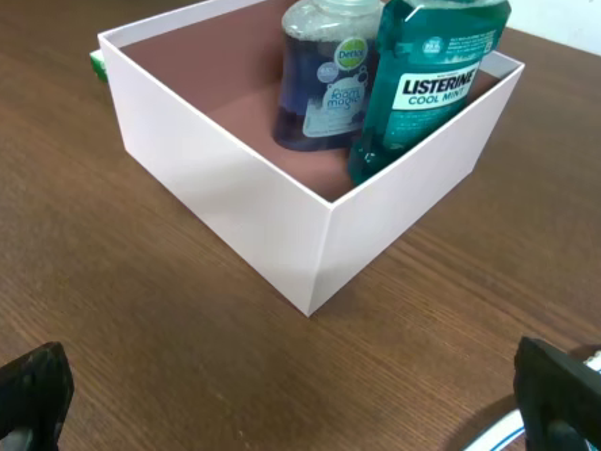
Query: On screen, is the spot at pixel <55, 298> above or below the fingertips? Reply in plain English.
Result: The spot at pixel <55, 298> appears above the fingertips in the photo.
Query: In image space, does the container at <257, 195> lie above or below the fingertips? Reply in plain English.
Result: In the picture, the container at <257, 195> is above the fingertips.
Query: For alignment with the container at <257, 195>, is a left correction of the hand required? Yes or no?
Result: yes
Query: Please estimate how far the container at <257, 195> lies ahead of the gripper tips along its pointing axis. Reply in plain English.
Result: Ignoring sideways offset, the container at <257, 195> is ahead of the fingertips along the approach axis by 129 millimetres.
